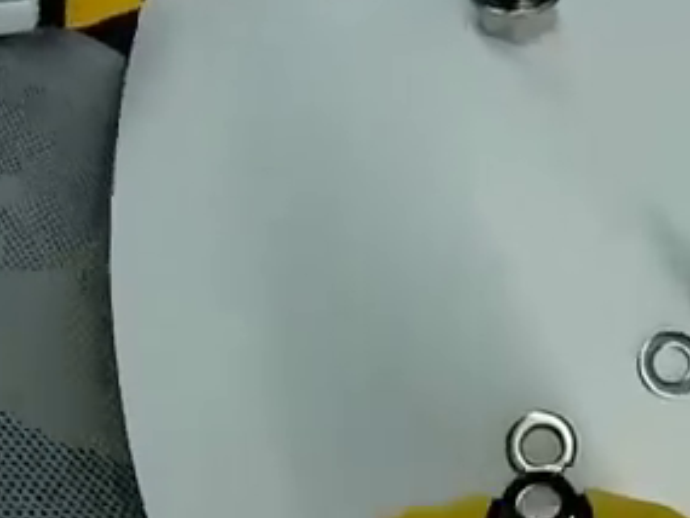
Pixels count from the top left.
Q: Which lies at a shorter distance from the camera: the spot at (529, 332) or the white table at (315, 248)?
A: the spot at (529, 332)
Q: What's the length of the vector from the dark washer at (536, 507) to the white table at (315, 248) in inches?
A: 4.3in
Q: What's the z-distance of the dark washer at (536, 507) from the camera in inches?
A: 4.5in
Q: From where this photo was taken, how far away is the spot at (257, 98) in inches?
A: 9.2in
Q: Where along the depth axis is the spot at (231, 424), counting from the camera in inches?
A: 6.5in
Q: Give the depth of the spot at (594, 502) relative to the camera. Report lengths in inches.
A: 3.5in
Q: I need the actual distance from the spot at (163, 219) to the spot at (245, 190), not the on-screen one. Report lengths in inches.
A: 1.8in
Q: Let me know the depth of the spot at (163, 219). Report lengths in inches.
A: 8.7in
